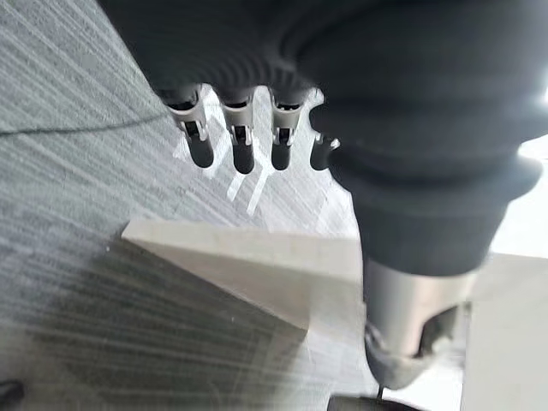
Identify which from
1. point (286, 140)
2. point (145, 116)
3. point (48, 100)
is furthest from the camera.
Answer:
point (145, 116)

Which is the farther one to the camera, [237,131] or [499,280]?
[499,280]

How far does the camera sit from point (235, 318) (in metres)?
1.04

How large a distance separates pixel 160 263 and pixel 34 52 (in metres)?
0.56

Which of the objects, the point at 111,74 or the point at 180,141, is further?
the point at 180,141

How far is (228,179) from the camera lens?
38.78 inches

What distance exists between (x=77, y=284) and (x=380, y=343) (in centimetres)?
76.1

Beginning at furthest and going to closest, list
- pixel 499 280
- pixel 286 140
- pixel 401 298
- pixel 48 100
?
pixel 48 100 > pixel 499 280 > pixel 286 140 > pixel 401 298

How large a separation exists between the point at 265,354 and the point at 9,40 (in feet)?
4.14

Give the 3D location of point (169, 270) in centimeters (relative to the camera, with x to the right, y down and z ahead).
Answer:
(-33.5, 14.9, 82.0)

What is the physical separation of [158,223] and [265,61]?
2.072ft

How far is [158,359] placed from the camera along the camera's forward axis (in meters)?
0.80

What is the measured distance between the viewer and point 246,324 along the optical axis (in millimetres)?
1087

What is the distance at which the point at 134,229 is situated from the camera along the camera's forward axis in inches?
27.09

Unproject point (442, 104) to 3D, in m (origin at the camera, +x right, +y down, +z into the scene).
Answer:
(0.026, -0.019, 0.043)

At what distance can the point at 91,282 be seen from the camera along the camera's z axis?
0.66m

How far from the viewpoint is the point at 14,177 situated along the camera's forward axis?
54.2 cm

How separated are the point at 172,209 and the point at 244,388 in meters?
0.79

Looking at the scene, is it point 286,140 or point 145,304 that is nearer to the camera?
point 286,140

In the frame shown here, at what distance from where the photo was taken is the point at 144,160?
74.7 cm

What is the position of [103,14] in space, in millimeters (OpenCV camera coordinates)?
(-429, -506, 651)

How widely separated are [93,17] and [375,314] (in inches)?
35.09

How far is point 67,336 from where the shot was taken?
2.051ft
